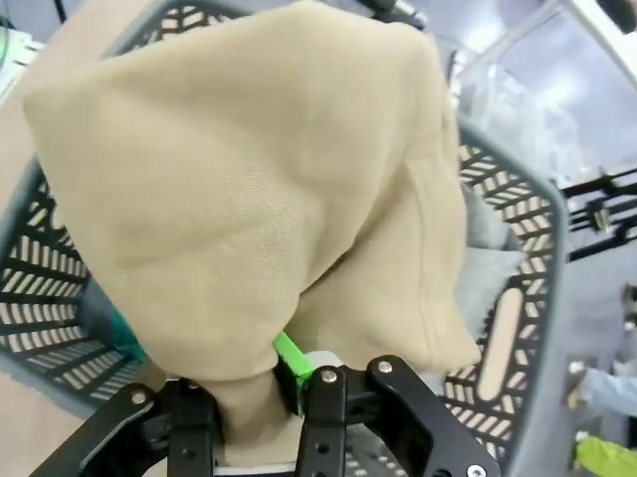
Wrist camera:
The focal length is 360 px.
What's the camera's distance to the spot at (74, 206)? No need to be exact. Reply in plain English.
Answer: The spot at (74, 206) has a depth from the camera of 8 cm.
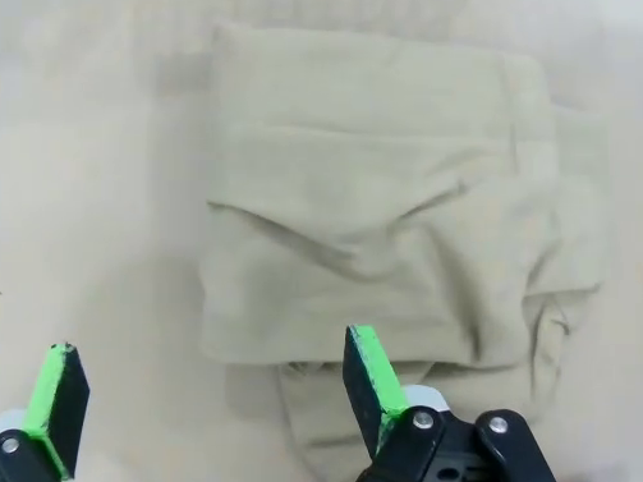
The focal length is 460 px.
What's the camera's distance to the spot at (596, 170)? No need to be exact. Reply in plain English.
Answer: The spot at (596, 170) has a depth from the camera of 26 cm.
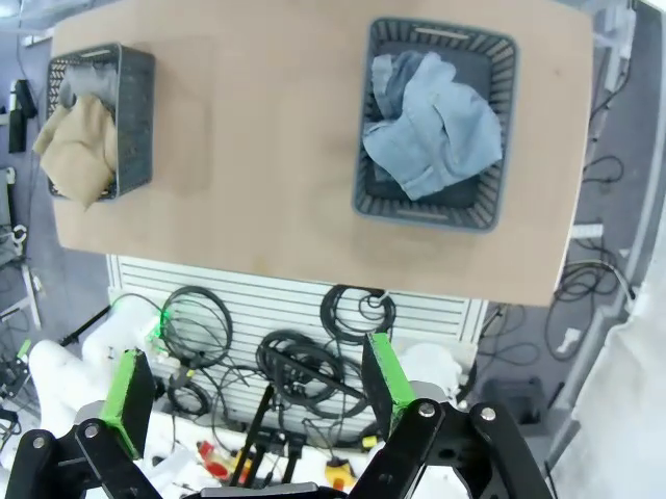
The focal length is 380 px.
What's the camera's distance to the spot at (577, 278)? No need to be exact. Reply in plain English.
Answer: The spot at (577, 278) has a depth from the camera of 150 cm.
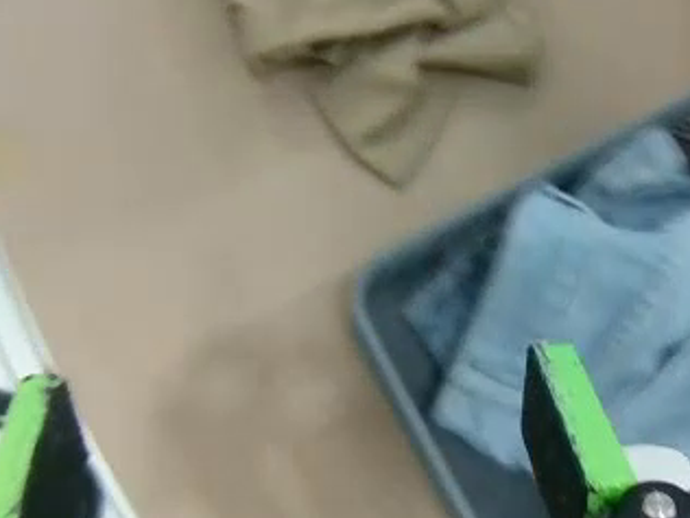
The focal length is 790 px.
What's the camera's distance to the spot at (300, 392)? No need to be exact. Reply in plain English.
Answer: The spot at (300, 392) has a depth from the camera of 51 cm.
